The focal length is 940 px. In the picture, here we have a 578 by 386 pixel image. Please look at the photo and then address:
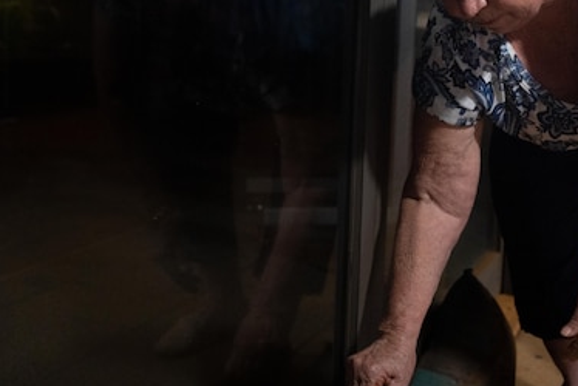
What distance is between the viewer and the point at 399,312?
1488mm

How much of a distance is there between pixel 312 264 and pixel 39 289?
0.61 meters

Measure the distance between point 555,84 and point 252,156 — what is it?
19.9 inches

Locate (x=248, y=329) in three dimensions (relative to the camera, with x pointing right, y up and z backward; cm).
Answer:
(-6, -21, -145)

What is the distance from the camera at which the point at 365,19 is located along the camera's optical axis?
1488mm

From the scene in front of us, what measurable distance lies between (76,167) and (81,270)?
0.45 feet

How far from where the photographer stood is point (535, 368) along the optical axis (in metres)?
2.17

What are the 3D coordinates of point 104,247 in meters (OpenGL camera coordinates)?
(-0.22, -0.06, -1.13)

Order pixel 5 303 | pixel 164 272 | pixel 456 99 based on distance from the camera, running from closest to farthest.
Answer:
pixel 5 303, pixel 164 272, pixel 456 99

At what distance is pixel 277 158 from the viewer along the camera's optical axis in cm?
145

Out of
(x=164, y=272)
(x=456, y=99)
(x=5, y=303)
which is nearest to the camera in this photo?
(x=5, y=303)

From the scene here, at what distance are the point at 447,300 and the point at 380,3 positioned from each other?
61 cm

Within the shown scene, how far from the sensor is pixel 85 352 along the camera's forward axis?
1130 millimetres

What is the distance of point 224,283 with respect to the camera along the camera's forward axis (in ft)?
4.51

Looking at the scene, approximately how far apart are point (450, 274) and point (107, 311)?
4.11 feet

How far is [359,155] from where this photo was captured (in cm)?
156

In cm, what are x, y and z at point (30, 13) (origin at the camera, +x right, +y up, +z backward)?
(-24, 17, -86)

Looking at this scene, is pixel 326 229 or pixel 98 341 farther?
pixel 326 229

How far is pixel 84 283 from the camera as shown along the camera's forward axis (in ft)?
3.62

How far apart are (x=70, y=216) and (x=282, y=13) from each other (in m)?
0.48

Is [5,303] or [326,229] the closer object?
[5,303]

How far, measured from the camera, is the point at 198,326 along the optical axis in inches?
52.4

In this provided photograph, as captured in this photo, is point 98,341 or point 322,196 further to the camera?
point 322,196
